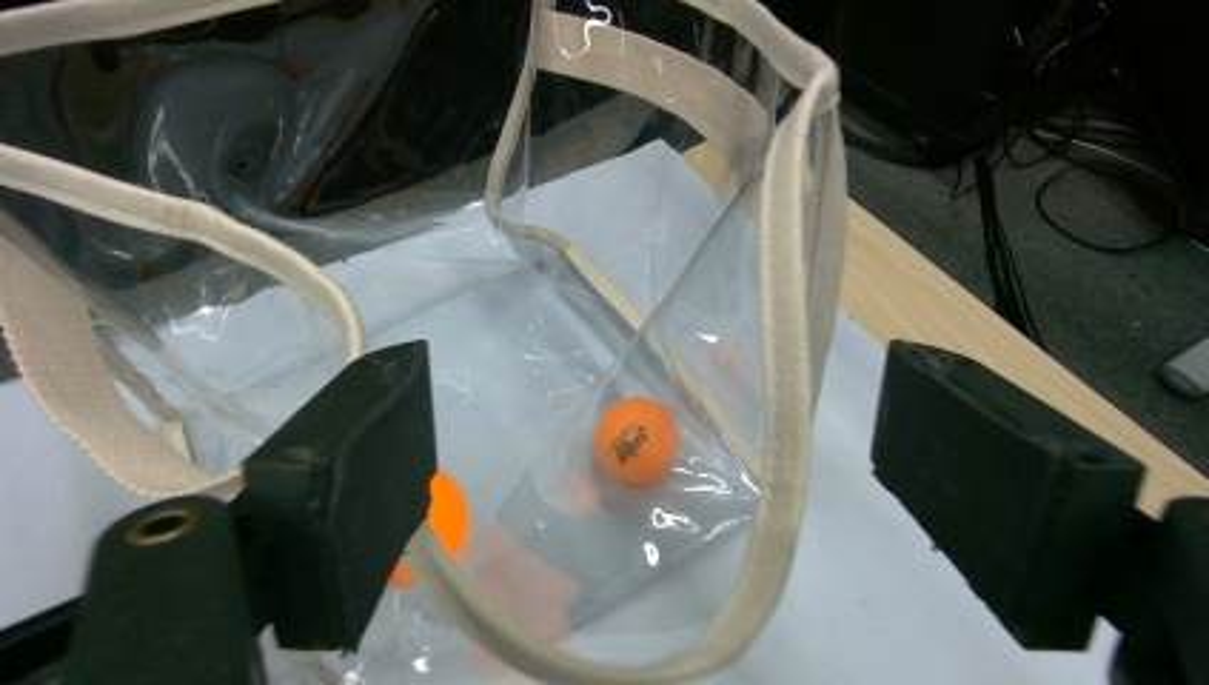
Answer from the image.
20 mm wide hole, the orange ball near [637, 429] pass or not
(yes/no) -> No
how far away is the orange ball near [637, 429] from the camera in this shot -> 279 mm
